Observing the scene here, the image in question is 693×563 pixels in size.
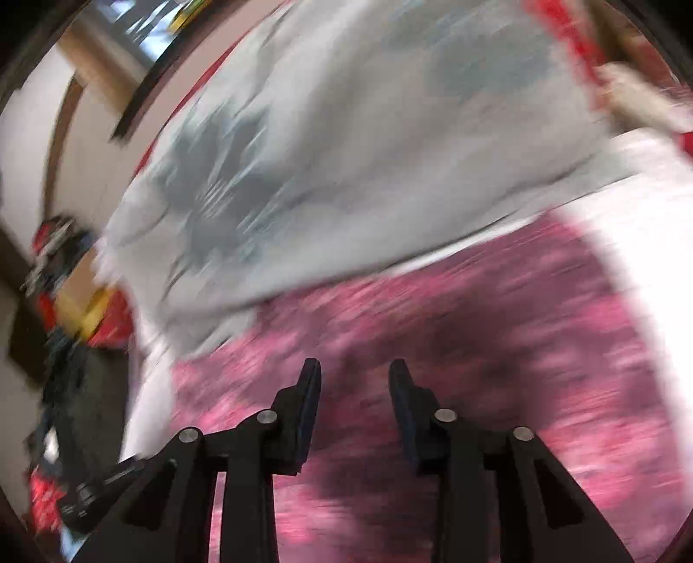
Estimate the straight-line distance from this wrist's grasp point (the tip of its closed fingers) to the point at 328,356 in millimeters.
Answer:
51

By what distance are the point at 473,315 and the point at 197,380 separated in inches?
10.91

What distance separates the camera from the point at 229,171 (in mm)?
165

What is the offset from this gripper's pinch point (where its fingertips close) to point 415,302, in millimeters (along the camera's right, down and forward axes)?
(40, -32, 35)

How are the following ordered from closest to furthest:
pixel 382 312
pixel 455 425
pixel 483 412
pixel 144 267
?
pixel 455 425 → pixel 483 412 → pixel 382 312 → pixel 144 267

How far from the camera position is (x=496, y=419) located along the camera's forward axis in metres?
0.105

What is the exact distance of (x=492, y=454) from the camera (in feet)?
0.203

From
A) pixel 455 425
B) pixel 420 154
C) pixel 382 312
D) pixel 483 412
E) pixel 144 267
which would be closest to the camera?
pixel 455 425

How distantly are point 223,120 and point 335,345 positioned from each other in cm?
18.2

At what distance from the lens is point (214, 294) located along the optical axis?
8.59 inches

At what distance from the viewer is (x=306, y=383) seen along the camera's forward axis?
104 millimetres

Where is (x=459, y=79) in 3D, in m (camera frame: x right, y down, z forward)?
(0.063, -0.125, 0.107)

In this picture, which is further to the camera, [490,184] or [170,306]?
[170,306]

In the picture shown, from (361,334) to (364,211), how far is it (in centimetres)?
7.8

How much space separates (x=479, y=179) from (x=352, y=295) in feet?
0.374

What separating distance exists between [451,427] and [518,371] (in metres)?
0.066

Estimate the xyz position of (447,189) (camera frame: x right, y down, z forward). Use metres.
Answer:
(0.059, -0.064, 0.144)

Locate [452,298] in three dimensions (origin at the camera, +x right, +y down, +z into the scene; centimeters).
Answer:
(6.2, 0.2, 15.3)

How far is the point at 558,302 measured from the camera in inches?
4.43

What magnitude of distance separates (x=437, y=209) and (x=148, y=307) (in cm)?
30.7

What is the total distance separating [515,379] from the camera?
0.110 meters

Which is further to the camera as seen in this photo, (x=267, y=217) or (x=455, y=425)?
(x=267, y=217)

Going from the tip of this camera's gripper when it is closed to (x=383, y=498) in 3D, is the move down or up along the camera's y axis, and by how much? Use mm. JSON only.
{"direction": "down", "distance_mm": 67}

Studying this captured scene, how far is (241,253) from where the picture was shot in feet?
0.646

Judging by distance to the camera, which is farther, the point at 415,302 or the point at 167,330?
the point at 167,330

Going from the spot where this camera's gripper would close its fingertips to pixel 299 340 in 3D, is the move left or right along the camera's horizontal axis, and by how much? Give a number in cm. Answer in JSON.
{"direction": "left", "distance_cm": 3.9}

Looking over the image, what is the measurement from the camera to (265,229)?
0.604 ft
